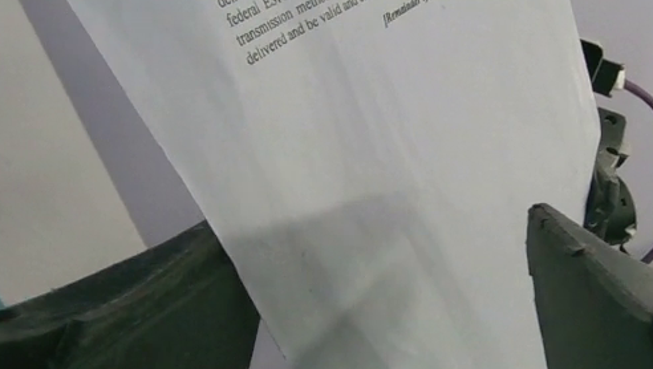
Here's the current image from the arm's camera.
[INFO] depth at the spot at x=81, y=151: 72 cm
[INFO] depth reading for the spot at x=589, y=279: 9 cm
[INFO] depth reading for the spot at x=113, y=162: 81 cm
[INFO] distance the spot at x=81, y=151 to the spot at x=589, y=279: 71 cm
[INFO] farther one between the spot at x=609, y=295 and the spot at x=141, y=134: the spot at x=141, y=134
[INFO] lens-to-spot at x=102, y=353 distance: 8 cm
